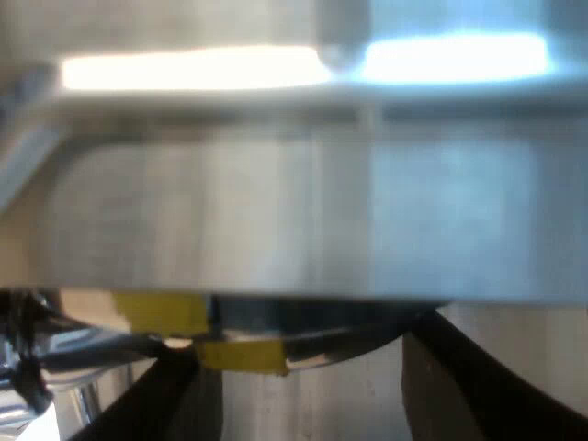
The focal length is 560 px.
> If I drew a straight line from the surface at (155, 410) to the yellow tape strip at (241, 355), how long would it be (mm)? Return JSON.
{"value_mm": 12}
> distance from camera to the yellow tape strip at (241, 355) (mm)? Return JSON.
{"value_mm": 71}
> Estimate the distance from the camera to the surface at (155, 410). Use mm. Return JSON.
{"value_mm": 65}
